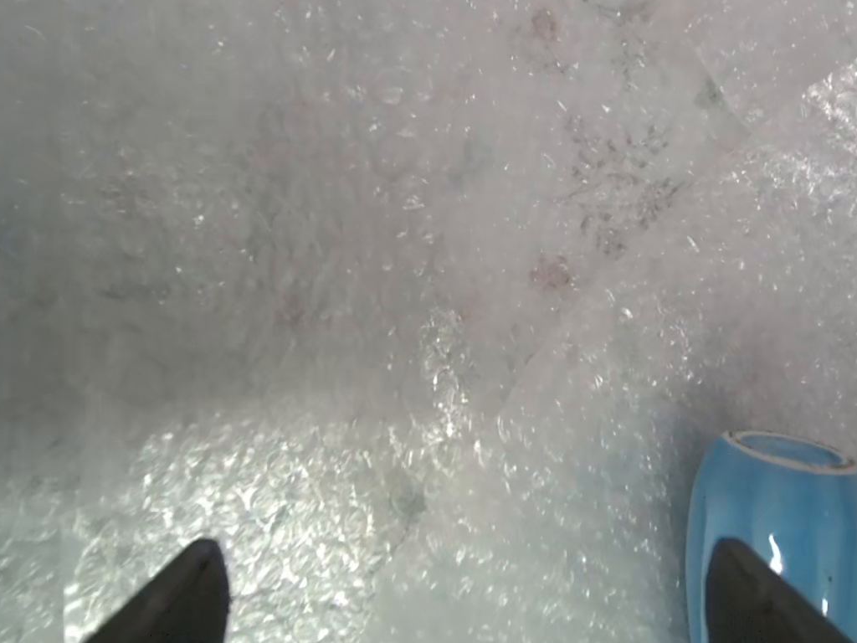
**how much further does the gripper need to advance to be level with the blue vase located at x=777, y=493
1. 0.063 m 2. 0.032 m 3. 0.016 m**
1

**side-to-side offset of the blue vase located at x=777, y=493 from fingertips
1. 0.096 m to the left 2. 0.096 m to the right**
2

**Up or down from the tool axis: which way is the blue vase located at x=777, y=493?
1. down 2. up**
1

